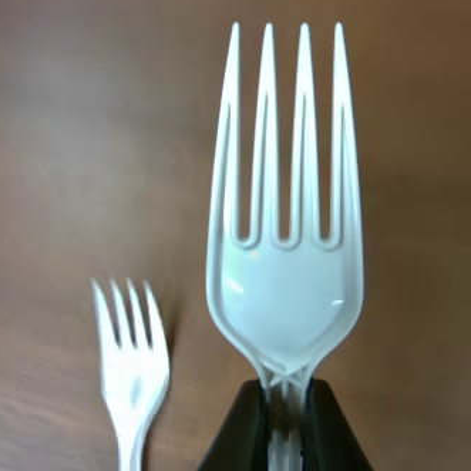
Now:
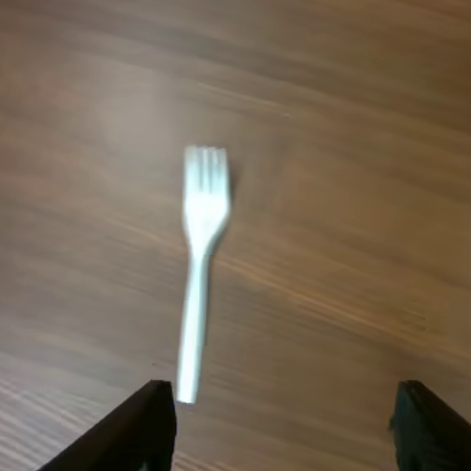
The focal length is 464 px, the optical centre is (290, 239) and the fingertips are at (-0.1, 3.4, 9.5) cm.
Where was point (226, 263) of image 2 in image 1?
[167, 446]
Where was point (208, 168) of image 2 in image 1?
[126, 316]
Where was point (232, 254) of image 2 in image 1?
[177, 431]
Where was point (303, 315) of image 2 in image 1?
out of view
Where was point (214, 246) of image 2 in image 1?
[150, 424]
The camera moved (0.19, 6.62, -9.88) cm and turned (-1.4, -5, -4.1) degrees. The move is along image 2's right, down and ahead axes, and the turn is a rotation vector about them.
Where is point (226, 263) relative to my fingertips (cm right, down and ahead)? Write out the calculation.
In image 1: (167, 446)
Lens distortion: small
With the camera's turn undone = (167, 446) rotated by (1.4, 5, 4.1) degrees = (197, 421)
Parallax in y = 421 - 263 = 158 px
Pixels from centre = 421 - 239 = 182 px
Depth = (focal length * move down - pixels from centre * move ahead) / parallax = (464 * 6.62 - 182 * (-9.88)) / 158 = (3071.68 - (-1798.16)) / 158 = 4869.84 / 158 = 30.8 cm
Right of the camera = (x - centre x) * depth / focal length = (226 - 290) * 30.8 / 464 = -4.2 cm
Down from the camera = (y - centre y) * depth / focal length = (263 - 239) * 30.8 / 464 = 1.6 cm
Offset = (right, down, depth) - fingertips = (-4.2, 1.6, 30.8) - (-0.1, 3.4, 9.5) = (-4.1, -1.8, 21.3) cm
If I closed now, would that point be between the fingertips? no
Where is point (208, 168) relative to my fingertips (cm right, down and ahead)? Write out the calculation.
In image 1: (126, 316)
Lens distortion: small
With the camera's turn undone = (126, 316) rotated by (1.4, 5, 4.1) degrees = (166, 292)
Parallax in y = 292 - 168 = 124 px
Pixels from centre = 292 - 239 = 53 px
Depth = (focal length * move down - pixels from centre * move ahead) / parallax = (464 * 6.62 - 53 * (-9.88)) / 124 = (3071.68 - (-523.64)) / 124 = 3595.32 / 124 = 29.0 cm
Right of the camera = (x - centre x) * depth / focal length = (208 - 290) * 29.0 / 464 = -5.1 cm
Down from the camera = (y - centre y) * depth / focal length = (168 - 239) * 29.0 / 464 = -4.4 cm
Offset = (right, down, depth) - fingertips = (-5.1, -4.4, 29.0) - (-0.1, 3.4, 9.5) = (-5.0, -7.8, 19.5) cm
If I closed now, would that point be between the fingertips? no
